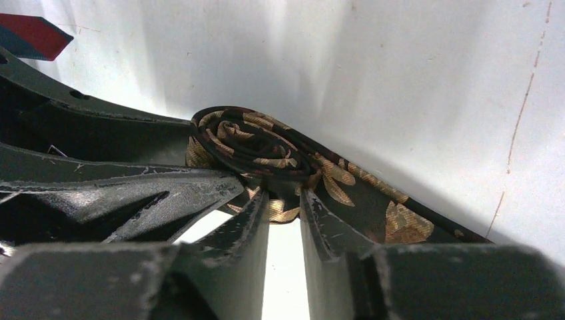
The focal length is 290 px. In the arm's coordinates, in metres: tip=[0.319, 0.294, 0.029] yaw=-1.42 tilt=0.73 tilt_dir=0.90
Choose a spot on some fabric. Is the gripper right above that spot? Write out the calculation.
Fabric: at (34, 40)
Spot straight below the gripper: (283, 194)
Error right in the image ≈ -0.208 m
Error up in the image ≈ 0.080 m
Image right, in the arm's axes = (cos(yaw), sin(yaw)) = (cos(-1.42), sin(-1.42)) = (0.150, -0.989)
Image up, in the arm's axes = (-sin(yaw), cos(yaw)) = (0.989, 0.150)
Move = error right × image right + error up × image up = -0.208 × (0.150, -0.989) + 0.080 × (0.989, 0.150) = (0.048, 0.218) m
Target = tip + move = (0.319, 0.294) + (0.048, 0.218) = (0.367, 0.512) m
Length of the move = √(0.048² + 0.218²) = 0.223 m
Lined up (within 0.02 m)? 0.223 ≥ 0.02, so no
